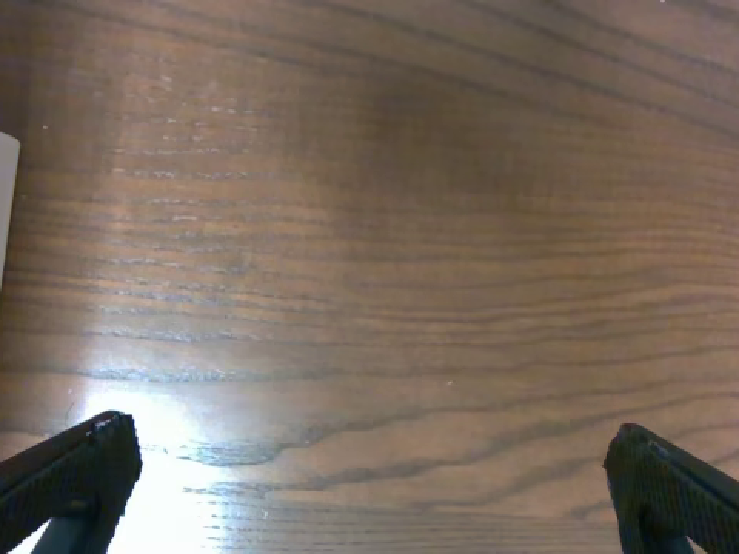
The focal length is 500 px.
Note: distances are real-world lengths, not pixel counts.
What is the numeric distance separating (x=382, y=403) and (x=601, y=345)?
11.2 cm

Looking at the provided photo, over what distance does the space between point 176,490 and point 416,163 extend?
0.182 m

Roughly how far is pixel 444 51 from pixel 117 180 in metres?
0.156

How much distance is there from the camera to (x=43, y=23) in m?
0.205

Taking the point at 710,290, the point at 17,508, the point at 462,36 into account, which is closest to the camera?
the point at 17,508

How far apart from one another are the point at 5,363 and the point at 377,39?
21.4cm

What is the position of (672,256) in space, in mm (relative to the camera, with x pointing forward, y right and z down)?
(249, 151, -10)

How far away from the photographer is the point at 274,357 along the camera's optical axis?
0.224 m

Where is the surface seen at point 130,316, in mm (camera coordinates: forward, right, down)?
(215, -103, 17)

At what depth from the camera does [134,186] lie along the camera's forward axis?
0.698ft

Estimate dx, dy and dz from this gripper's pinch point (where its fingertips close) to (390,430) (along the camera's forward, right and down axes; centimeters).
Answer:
(13.8, 1.0, 3.7)

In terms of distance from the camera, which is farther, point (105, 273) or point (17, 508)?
point (105, 273)

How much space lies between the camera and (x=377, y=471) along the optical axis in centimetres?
23.3

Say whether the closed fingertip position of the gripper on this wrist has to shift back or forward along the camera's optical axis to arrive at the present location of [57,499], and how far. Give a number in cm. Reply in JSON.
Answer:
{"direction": "back", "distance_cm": 2.0}

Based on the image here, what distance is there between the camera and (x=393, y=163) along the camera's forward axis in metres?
0.228

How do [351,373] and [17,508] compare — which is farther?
[351,373]

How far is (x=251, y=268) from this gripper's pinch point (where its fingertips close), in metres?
0.142

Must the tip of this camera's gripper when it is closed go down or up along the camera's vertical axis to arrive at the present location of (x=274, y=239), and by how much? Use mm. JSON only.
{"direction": "up", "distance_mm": 51}

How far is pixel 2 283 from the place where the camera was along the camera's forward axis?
0.681 feet

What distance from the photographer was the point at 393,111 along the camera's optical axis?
0.226 meters

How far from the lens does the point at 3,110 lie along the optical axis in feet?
0.671

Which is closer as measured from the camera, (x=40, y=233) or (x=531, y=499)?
(x=40, y=233)

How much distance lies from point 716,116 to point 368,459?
24.1 cm

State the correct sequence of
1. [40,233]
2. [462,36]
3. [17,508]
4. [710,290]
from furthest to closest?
1. [710,290]
2. [462,36]
3. [40,233]
4. [17,508]

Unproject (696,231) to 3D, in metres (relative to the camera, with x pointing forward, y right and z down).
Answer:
(0.250, 0.165, -0.023)

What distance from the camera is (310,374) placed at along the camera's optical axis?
0.743 feet

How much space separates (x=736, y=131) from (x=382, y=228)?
0.189m
